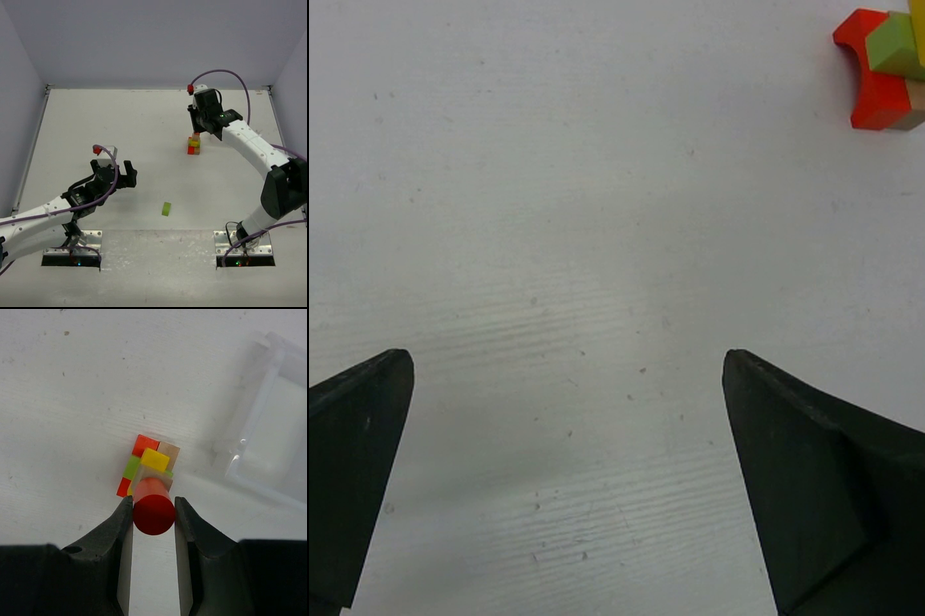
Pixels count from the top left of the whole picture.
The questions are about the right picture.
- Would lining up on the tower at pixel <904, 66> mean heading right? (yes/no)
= Yes.
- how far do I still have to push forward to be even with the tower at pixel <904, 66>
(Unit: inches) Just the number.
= 9.9
